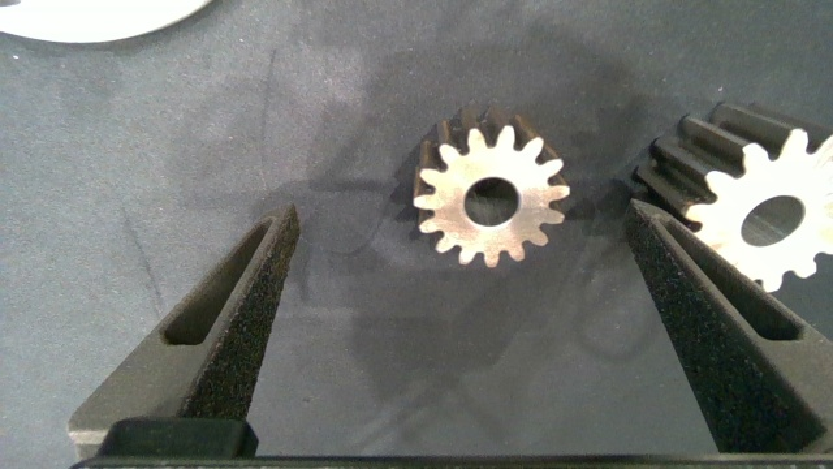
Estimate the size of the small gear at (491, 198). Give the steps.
Physical size ≈ 4.4 cm
Edge pixels: (484, 261), (501, 112)
Size in the image = √((501 − 484)² + (261 − 112)²) = 150 px
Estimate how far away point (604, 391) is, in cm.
18.6
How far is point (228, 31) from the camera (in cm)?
11.6
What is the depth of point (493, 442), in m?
0.20
